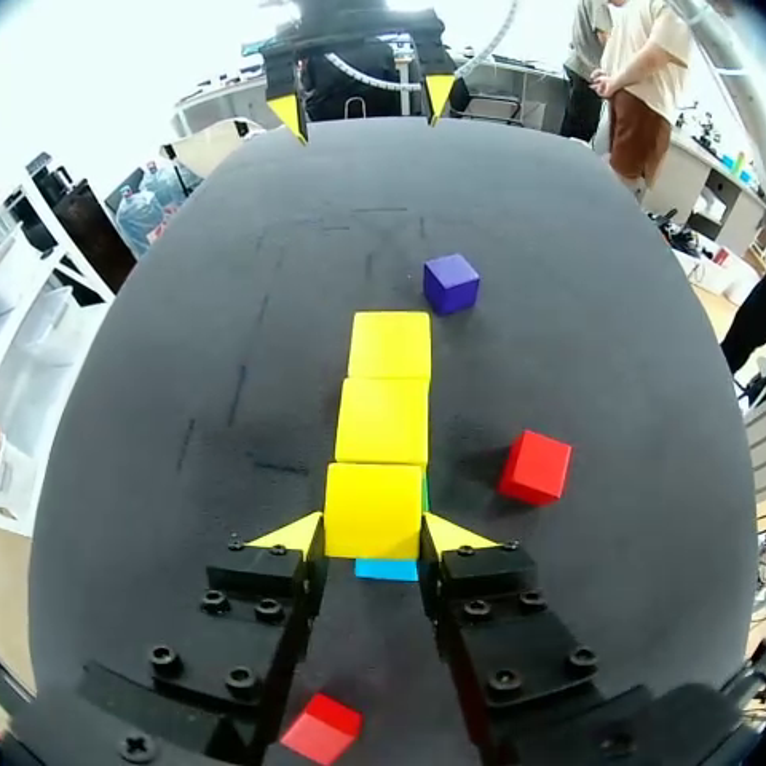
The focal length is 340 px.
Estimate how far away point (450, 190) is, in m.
0.331
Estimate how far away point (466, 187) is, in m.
0.333
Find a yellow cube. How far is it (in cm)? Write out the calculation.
Location: (375, 508)
Edge pixels: (324, 510), (422, 513)
Size in the image = √((422 − 324)² + (513 − 510)²) = 98 px
Real size ≈ 3.1 cm
Depth = focal length × real size ÷ size in the image = 340 × 3.1 ÷ 98 = 10.8 cm
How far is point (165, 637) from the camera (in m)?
0.149
